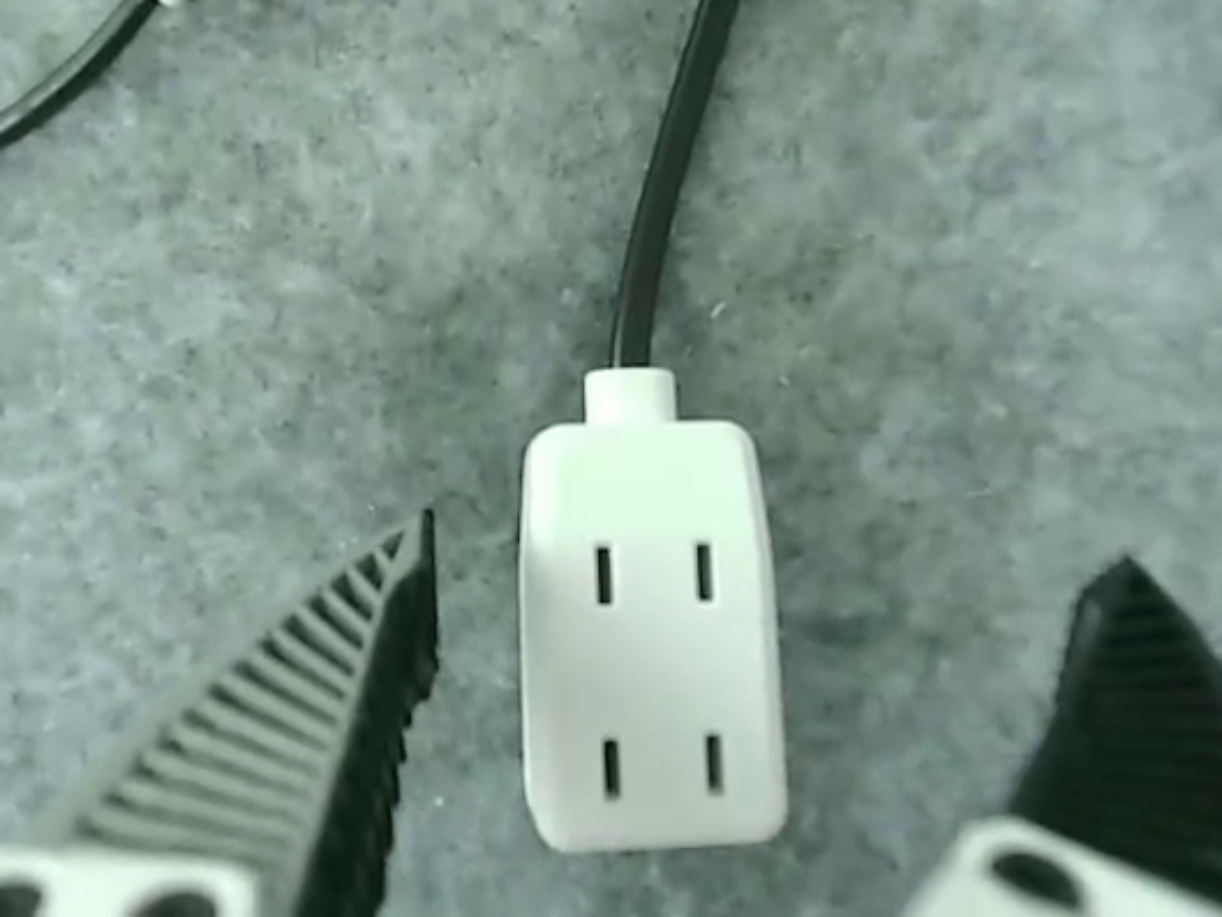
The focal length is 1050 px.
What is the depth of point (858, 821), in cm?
13.6
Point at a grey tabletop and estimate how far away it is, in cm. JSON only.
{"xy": [1012, 155], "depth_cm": 12.6}
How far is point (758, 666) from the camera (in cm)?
10.9
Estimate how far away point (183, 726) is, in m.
0.086
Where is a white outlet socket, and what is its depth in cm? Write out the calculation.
Location: (647, 627)
Endpoints: (631, 368), (659, 848)
Span in the image = sqrt((659 - 631)^2 + (848 - 368)^2) = 481 px
True span ≈ 4.9 cm
Depth = focal length * true span / span in the image = 1050 * 4.9 / 481 = 10.7 cm
